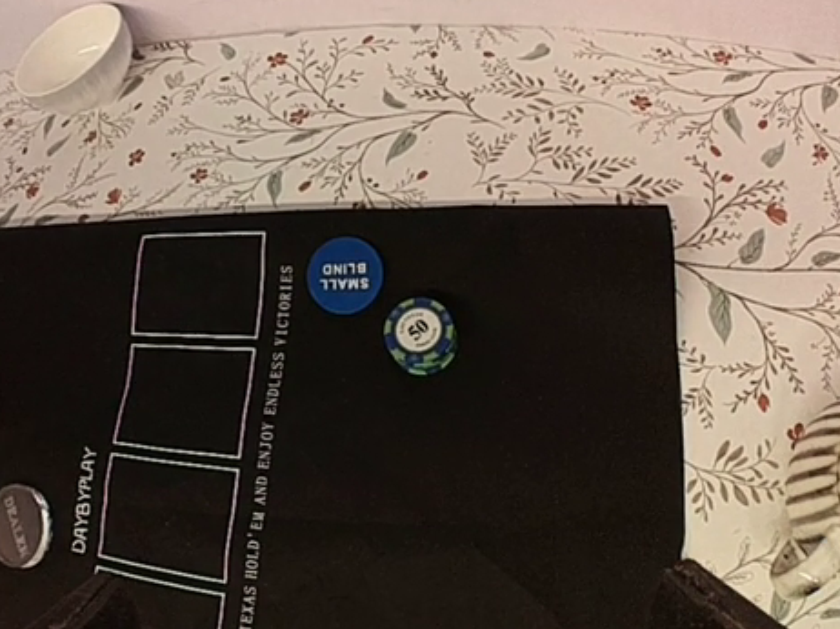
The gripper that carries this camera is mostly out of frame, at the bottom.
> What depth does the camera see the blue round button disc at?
15.2 inches
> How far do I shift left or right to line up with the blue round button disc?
Left: 1.0 inches
